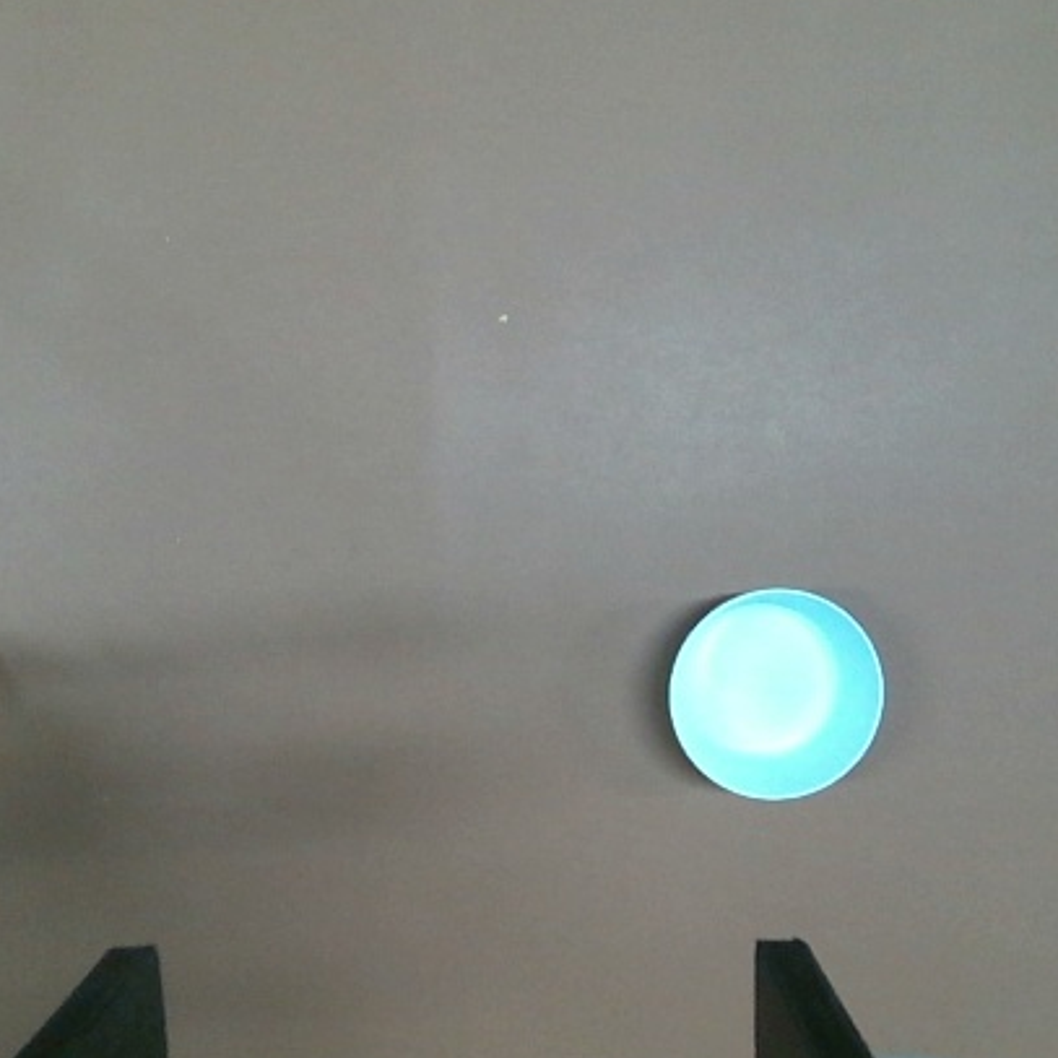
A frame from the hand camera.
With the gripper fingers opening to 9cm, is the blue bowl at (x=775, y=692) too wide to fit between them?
yes
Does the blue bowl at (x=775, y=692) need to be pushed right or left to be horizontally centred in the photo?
left
